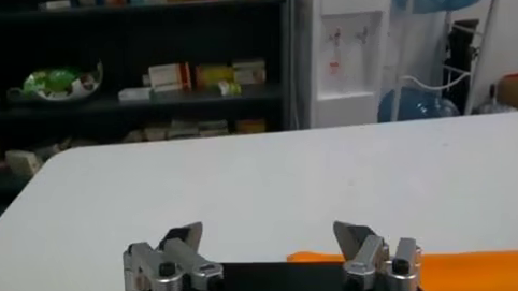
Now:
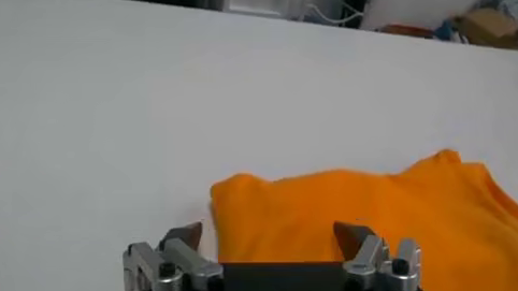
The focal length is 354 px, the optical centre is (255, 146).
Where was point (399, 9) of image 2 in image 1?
[515, 57]
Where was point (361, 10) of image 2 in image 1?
[468, 68]
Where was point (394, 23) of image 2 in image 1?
[516, 72]
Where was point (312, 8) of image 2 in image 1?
[408, 79]
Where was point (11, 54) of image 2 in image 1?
[51, 248]
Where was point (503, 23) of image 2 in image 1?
out of view
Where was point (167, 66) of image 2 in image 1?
[238, 233]
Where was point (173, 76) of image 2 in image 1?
[247, 251]
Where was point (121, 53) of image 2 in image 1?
[181, 220]
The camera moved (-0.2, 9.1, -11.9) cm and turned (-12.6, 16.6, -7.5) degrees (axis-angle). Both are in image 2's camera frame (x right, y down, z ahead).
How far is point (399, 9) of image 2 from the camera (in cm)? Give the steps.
In image 1: (515, 57)
Lens distortion: small
With the camera's turn undone = (515, 57) rotated by (12.6, -16.6, 7.5) degrees = (406, 16)
Disparity in x = 406 − 399 = 7 px, too small to triangulate
Depth ≈ 211.9 cm
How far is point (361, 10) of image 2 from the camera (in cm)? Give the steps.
In image 1: (468, 68)
Lens distortion: small
With the camera's turn undone = (468, 68) rotated by (12.6, -16.6, 7.5) degrees = (367, 17)
Disparity in y = 17 − 10 = 7 px, too small to triangulate
Depth ≈ 179.5 cm
